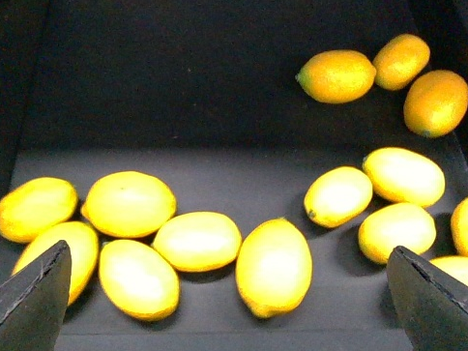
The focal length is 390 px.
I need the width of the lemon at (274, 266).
~2.8in
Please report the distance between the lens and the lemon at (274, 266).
~13.1in
